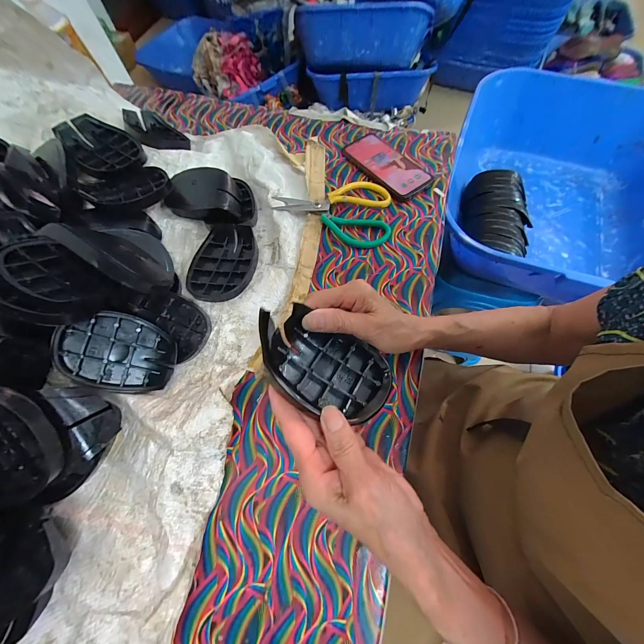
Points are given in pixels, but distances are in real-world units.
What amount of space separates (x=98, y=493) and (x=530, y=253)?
92.3cm

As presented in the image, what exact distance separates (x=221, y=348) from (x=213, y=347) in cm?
1.2

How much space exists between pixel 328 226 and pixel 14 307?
36.9cm

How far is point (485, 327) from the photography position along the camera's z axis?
1.047 ft

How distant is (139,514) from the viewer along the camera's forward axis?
29.4 centimetres

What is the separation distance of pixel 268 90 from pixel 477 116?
1.208 metres

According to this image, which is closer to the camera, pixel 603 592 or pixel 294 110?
pixel 603 592

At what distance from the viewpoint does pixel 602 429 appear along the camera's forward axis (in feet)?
0.716

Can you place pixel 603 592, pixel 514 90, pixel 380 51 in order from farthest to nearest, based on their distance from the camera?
1. pixel 380 51
2. pixel 514 90
3. pixel 603 592

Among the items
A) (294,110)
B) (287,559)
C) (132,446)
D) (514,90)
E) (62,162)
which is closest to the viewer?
(287,559)

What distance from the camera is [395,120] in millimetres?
1501

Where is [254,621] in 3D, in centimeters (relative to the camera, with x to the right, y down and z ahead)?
(-6.3, 27.9, 25.5)

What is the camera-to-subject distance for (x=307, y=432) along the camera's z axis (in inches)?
8.60

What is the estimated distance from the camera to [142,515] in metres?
0.293

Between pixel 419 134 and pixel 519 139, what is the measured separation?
53.0 centimetres

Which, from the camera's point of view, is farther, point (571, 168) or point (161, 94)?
point (571, 168)

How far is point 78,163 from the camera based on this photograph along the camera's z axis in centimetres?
40.6

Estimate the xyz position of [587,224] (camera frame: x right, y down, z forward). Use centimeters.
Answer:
(70.1, -25.6, 72.3)

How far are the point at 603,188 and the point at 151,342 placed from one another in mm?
1170

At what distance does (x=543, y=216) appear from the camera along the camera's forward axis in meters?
0.736

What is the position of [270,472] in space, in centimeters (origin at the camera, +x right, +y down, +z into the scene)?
(-5.7, 16.7, 30.3)

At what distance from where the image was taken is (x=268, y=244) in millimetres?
429

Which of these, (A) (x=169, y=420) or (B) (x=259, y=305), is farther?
(B) (x=259, y=305)
